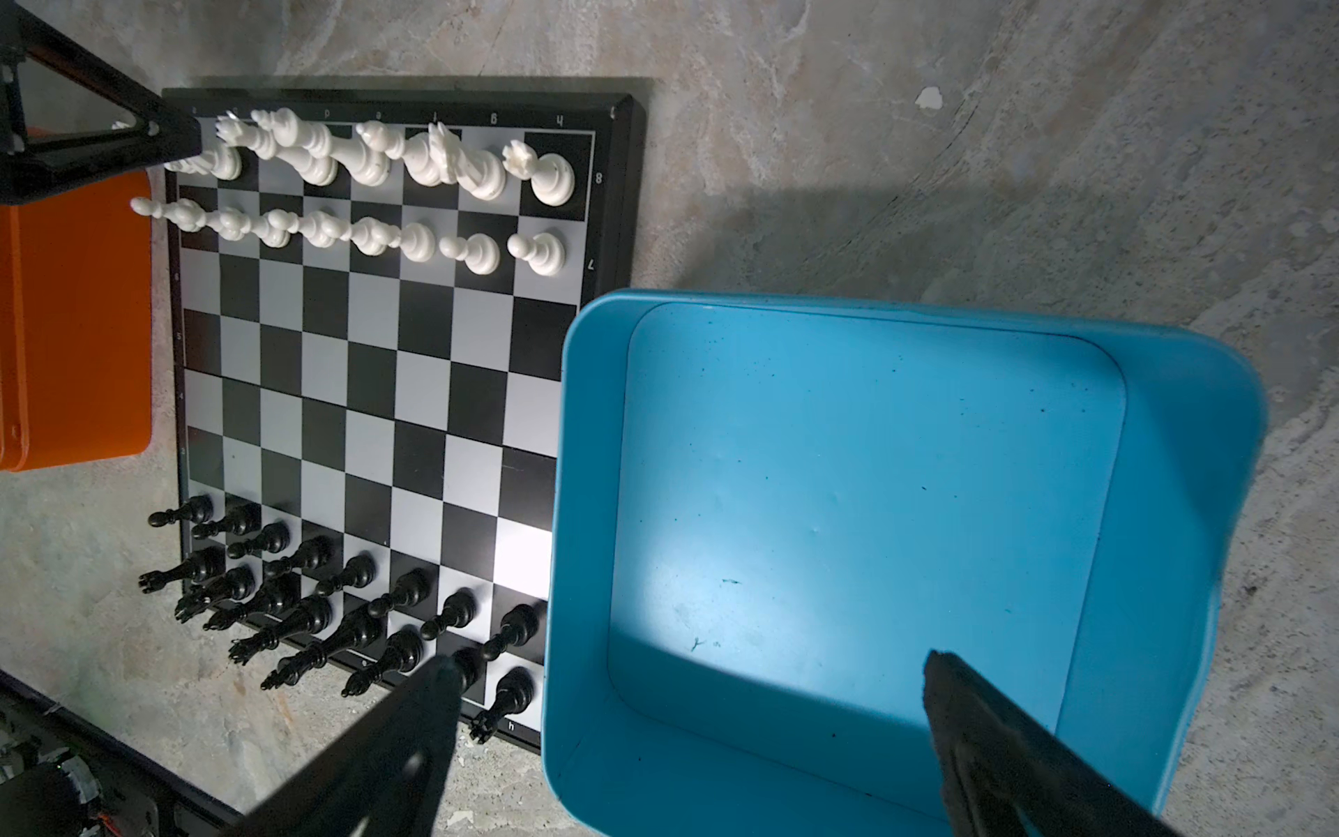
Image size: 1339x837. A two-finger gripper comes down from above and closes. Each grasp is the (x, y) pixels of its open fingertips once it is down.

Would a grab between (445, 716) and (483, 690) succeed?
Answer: No

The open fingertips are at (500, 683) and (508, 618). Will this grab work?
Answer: No

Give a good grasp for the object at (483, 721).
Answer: [[501, 726], [518, 668]]

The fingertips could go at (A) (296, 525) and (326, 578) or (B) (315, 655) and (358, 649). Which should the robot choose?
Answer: A

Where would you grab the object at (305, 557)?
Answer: [[295, 529], [321, 579]]

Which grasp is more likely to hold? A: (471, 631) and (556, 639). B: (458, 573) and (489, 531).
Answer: A

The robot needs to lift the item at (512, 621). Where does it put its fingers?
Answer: [[490, 596], [542, 660]]

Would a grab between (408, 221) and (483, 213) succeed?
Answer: No

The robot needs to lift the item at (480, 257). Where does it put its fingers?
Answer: [[463, 273], [497, 240]]

